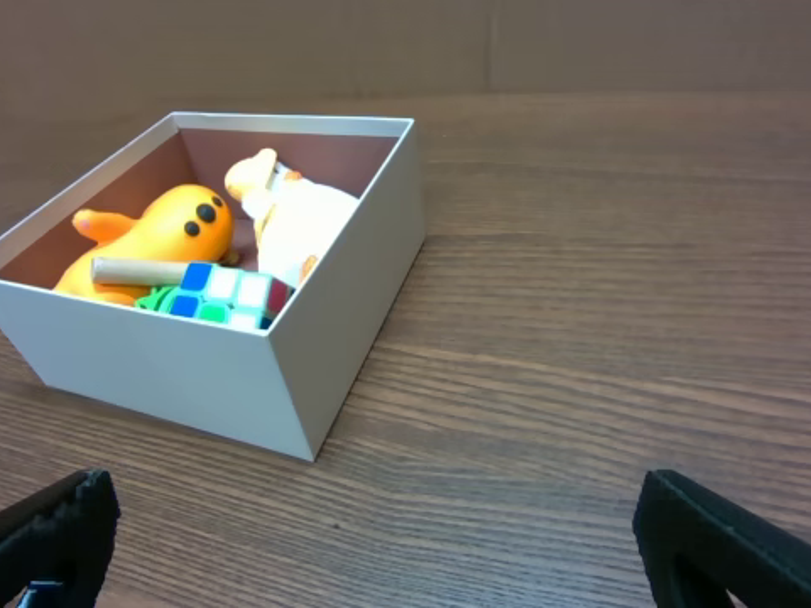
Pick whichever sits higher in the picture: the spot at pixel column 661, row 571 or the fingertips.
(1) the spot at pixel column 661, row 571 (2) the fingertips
2
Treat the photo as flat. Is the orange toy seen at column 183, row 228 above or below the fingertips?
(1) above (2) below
1
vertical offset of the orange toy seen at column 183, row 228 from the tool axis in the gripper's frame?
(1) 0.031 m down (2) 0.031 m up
1
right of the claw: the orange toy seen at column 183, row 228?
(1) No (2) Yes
1
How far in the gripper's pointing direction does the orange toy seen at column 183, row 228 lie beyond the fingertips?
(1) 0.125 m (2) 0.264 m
2
